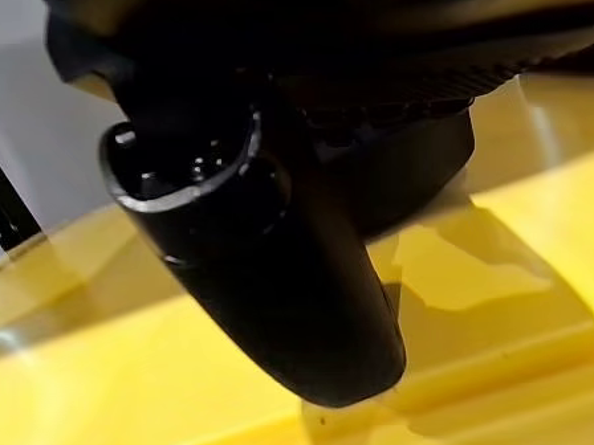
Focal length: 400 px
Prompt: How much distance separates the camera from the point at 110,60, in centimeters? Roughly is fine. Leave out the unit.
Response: 6

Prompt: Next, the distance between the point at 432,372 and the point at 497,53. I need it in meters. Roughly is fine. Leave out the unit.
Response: 0.08

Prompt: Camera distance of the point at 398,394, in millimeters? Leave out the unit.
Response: 100

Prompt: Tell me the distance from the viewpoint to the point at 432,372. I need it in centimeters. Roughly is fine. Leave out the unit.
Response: 10

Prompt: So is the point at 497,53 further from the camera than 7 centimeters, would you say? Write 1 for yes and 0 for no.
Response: 0

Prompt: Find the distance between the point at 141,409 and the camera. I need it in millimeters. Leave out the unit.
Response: 143

